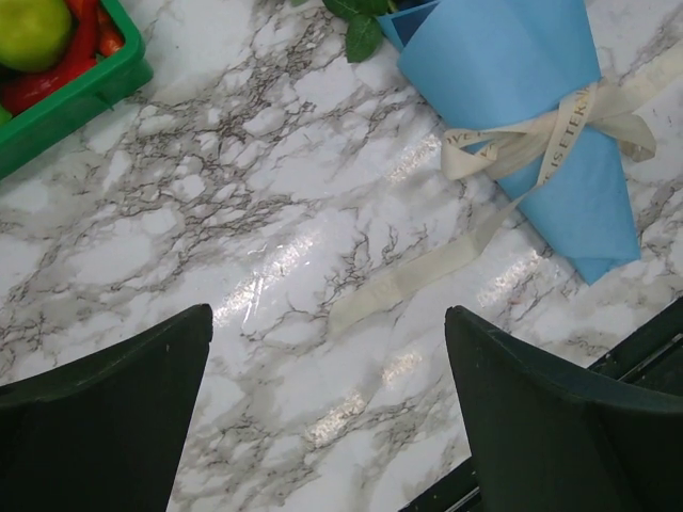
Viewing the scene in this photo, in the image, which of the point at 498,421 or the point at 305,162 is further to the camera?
the point at 305,162

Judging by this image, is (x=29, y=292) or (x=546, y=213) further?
(x=29, y=292)

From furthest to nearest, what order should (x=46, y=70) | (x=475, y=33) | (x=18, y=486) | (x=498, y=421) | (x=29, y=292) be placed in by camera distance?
(x=29, y=292) > (x=46, y=70) > (x=475, y=33) > (x=498, y=421) > (x=18, y=486)

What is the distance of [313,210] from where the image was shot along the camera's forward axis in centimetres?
38.9

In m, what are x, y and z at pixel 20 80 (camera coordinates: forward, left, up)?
(0.348, 0.272, 0.152)

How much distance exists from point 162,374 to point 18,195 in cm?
39.0

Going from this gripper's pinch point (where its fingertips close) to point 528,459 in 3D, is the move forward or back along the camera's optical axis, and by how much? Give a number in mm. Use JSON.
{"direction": "back", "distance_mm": 65}

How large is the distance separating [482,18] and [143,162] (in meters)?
0.316

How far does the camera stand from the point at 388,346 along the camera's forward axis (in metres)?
0.389

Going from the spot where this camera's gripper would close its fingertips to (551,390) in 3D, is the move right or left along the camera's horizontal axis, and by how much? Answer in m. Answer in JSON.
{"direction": "right", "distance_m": 0.044}

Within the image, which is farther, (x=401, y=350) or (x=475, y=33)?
(x=401, y=350)

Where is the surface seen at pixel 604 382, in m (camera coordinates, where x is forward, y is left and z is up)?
(0.081, -0.051, -0.024)

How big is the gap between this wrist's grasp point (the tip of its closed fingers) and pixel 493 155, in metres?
0.252

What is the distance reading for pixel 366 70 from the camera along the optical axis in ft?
1.276

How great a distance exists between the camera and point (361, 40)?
0.377 meters

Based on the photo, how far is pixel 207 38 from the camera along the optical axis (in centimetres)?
38.9

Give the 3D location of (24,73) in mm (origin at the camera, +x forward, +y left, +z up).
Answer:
(346, 268, 157)

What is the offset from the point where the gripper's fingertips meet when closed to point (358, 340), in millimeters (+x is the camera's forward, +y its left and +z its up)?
(239, -19, -55)

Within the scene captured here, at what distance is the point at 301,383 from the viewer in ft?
1.274

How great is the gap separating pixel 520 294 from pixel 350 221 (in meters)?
0.173

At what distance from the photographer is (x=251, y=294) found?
388 millimetres

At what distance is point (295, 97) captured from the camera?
0.389 meters

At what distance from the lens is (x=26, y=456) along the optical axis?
0.209 feet

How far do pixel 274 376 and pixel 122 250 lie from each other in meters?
0.185

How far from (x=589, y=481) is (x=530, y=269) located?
353 mm

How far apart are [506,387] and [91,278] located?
40.1 cm

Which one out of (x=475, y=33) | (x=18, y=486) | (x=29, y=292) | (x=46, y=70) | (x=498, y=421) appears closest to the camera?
(x=18, y=486)
